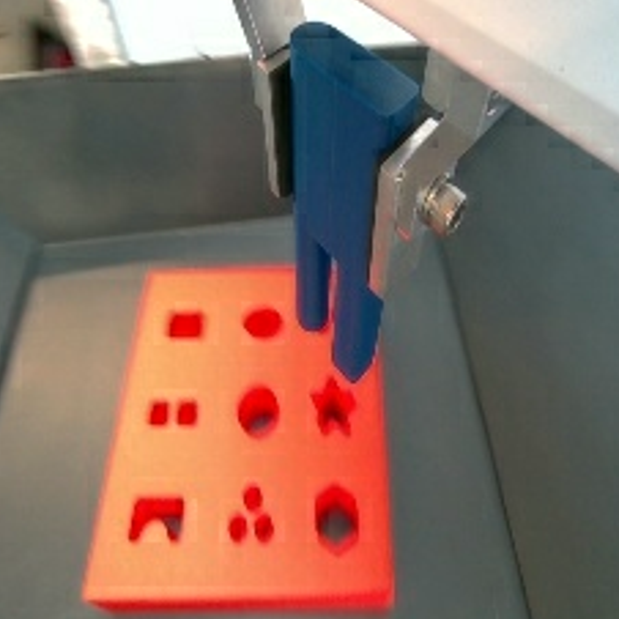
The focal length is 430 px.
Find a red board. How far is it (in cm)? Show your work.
Pixel: (245, 469)
Edge pixels: (116, 438), (384, 438)
Apparent size = 384 - 116 = 268 px
Actual size ≈ 22.9 cm
Distance = focal length · actual size / apparent size = 430 · 22.9 / 268 = 36.7 cm
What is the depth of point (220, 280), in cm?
43.5
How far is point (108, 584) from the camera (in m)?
0.315
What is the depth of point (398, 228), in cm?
11.4
